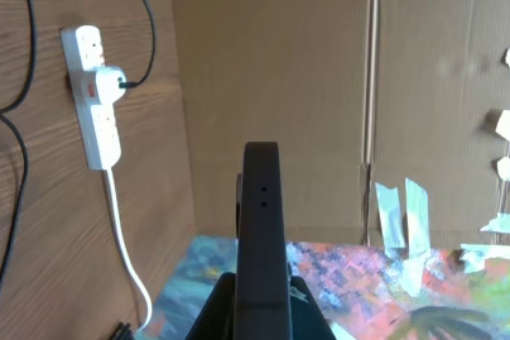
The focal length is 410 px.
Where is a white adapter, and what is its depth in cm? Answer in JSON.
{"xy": [96, 78], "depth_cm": 54.7}
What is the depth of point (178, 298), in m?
1.188
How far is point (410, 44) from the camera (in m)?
0.872
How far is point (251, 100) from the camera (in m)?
0.964
